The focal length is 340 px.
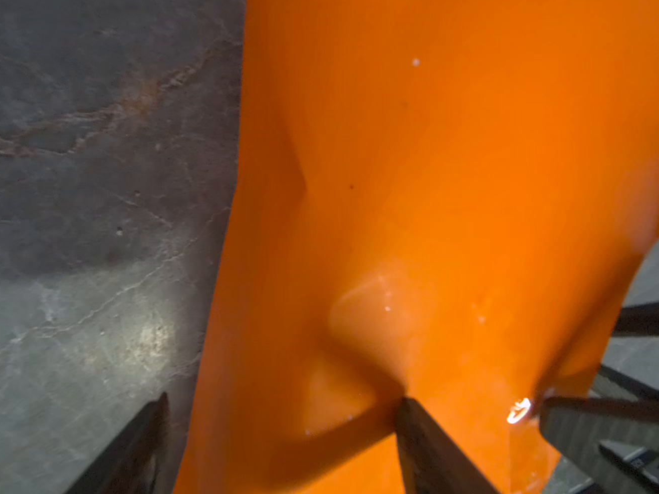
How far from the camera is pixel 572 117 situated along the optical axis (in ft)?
0.266

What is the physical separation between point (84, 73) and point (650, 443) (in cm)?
20.6

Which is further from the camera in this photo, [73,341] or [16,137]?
[73,341]

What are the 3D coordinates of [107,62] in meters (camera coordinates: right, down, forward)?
(-0.076, -0.059, 0.102)

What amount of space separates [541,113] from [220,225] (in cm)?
10.9

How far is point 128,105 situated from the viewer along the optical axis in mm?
109

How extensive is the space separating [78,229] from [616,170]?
0.531ft

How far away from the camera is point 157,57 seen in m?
0.109

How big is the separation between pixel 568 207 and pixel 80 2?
5.88 inches

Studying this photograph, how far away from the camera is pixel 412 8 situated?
0.059 metres

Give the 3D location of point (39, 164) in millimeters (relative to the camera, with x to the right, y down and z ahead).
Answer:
(-99, -26, 101)

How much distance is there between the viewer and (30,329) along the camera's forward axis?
0.370ft

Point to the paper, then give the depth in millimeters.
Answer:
(465, 142), 71 millimeters

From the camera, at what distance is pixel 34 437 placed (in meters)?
0.124

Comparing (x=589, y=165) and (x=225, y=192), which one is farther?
(x=225, y=192)

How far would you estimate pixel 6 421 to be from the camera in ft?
0.384

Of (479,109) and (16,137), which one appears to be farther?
(16,137)

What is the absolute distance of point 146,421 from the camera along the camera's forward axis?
82 mm
